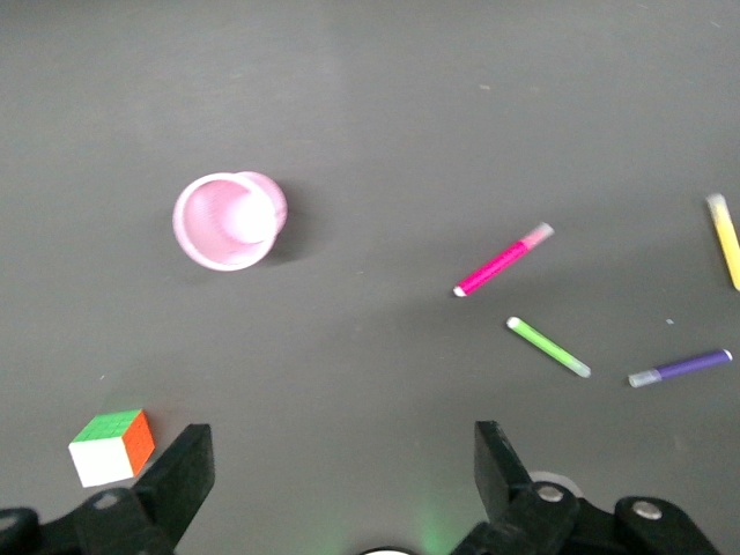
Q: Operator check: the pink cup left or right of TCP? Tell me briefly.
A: Going by the photo, left.
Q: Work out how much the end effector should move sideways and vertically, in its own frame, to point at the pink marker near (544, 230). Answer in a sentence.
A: It's 0.213 m to the right and 0.091 m up in the gripper's frame.
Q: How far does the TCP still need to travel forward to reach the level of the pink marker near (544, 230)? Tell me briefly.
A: 0.378 m.
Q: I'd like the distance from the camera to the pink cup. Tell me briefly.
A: 0.501 m from the camera.
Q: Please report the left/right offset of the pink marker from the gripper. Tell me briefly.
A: Approximately 0.213 m to the right.
